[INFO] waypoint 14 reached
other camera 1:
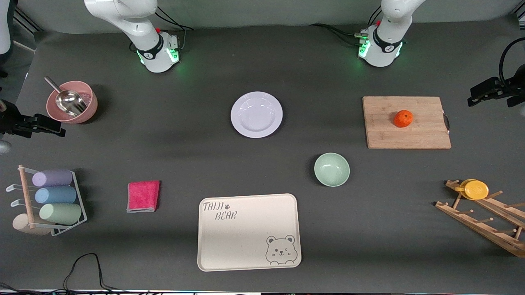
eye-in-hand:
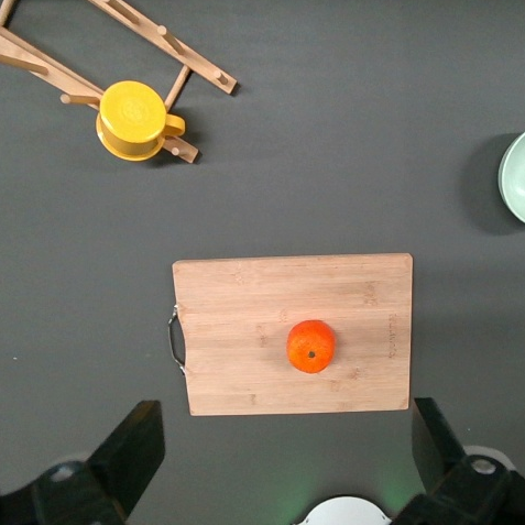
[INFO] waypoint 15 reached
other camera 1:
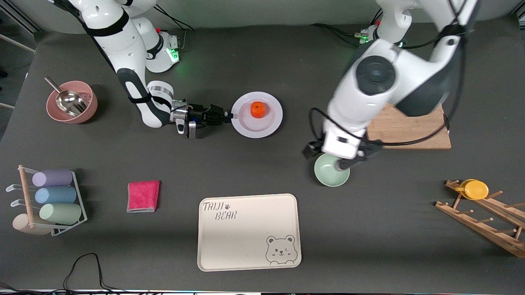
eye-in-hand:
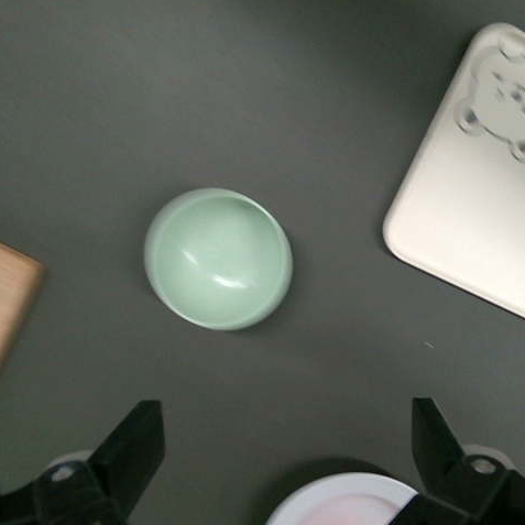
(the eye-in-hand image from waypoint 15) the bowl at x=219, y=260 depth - 45.4 centimetres
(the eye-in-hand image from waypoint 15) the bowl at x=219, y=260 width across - 14.6 centimetres
